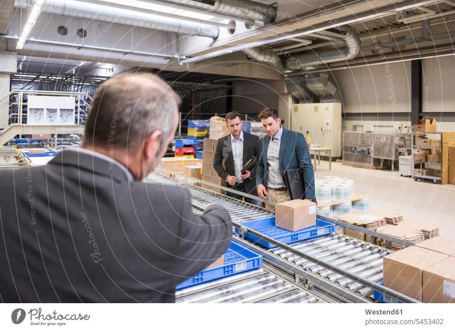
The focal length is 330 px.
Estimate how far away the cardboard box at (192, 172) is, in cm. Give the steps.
Opposite edges: (185, 172), (201, 172)
True size ≈ 31.9 cm
Size in pixels = 201 - 185 = 16 px
Depth = focal length · true size / size in pixels = 330 · 31.9 / 16 = 657.9 cm
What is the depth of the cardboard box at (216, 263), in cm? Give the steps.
Opposite edges: (206, 269), (223, 255)
True size ≈ 9.0 cm
Size in pixels = √((223 - 206)² + (269 - 255)²) = 22 px
Depth = focal length · true size / size in pixels = 330 · 9.0 / 22 = 135.0 cm
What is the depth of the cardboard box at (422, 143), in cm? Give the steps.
Opposite edges: (415, 142), (430, 142)
True size ≈ 37.4 cm
Size in pixels = 430 - 415 = 15 px
Depth = focal length · true size / size in pixels = 330 · 37.4 / 15 = 822.8 cm
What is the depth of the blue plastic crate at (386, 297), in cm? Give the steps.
Opposite edges: (379, 282), (401, 302)
True size ≈ 11.6 cm
Size in pixels = √((401 - 379)² + (302 - 282)²) = 30 px
Depth = focal length · true size / size in pixels = 330 · 11.6 / 30 = 127.6 cm
